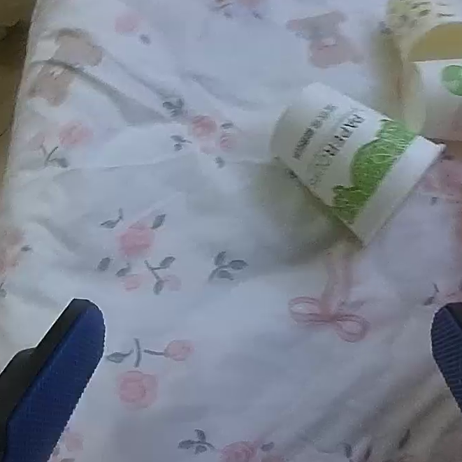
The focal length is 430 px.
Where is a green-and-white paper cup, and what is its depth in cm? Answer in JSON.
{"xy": [360, 159], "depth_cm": 21.2}
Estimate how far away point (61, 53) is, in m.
0.266
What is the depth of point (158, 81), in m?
0.277
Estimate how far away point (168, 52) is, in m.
0.288
